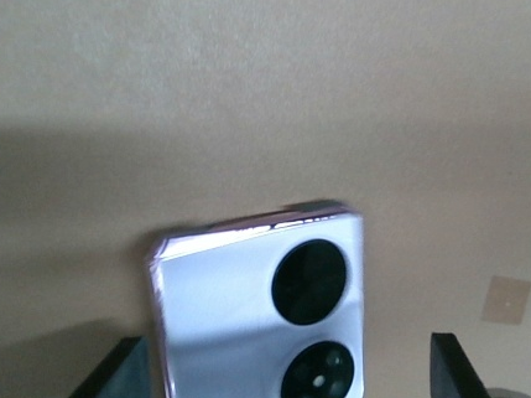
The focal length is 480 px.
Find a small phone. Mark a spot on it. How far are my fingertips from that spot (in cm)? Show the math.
Where the fingertips would meet: at (291, 344), depth ≈ 16.4 cm
Small phone: at (259, 293), depth ≈ 17.8 cm
Forward = object depth - fingertip depth = 17.8 - 16.4 = 1.4 cm
Right of the fingertips ≈ -1.3 cm
Down from the fingertips ≈ -1.4 cm
Straight-line distance = √(forward² + right² + down²) = √(1.4² + (-1.3)² + (-1.4)²) = 2.4 cm
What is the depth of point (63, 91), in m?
0.150
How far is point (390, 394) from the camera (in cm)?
22.1
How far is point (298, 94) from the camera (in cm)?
18.3
